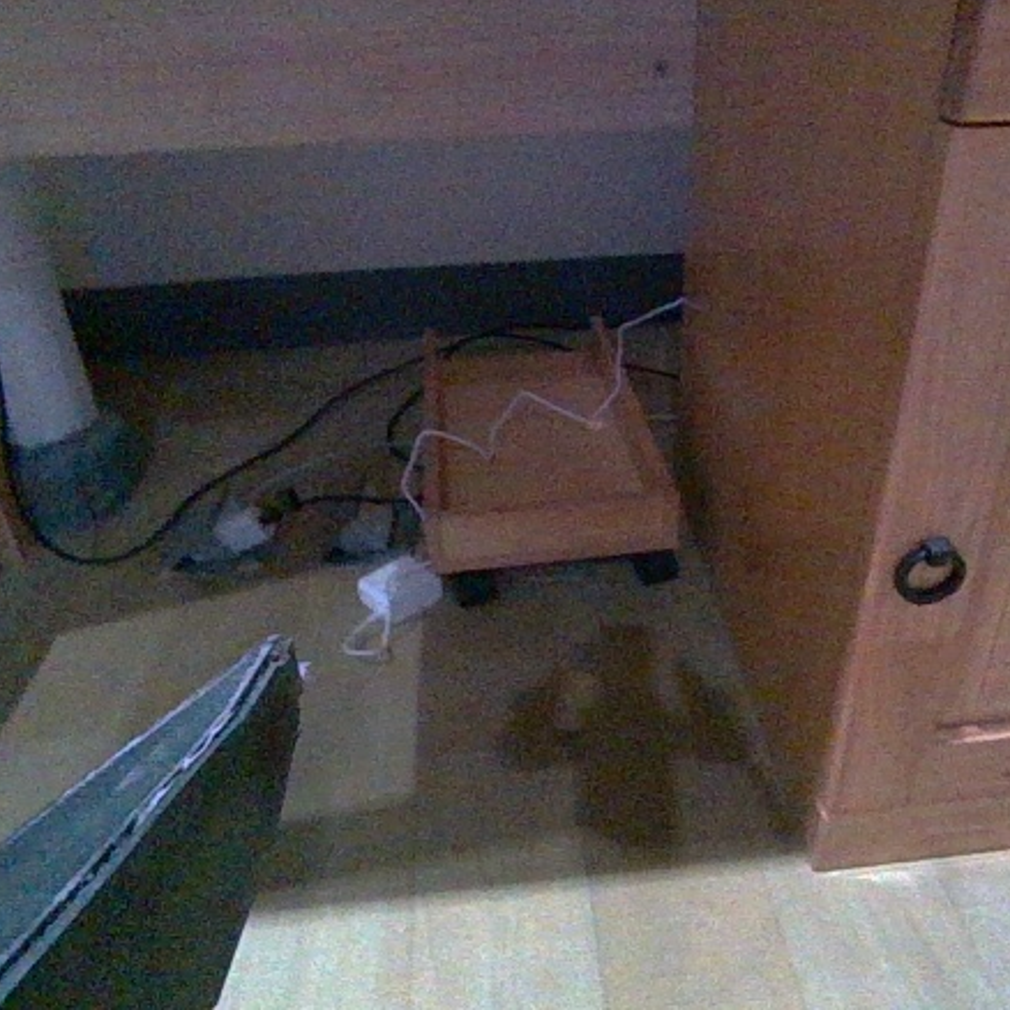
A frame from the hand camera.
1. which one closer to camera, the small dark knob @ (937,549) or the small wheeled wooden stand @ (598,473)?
The small dark knob
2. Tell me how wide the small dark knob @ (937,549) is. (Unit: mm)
38mm
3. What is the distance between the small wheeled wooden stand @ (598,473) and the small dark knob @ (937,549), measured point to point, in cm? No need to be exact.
55cm
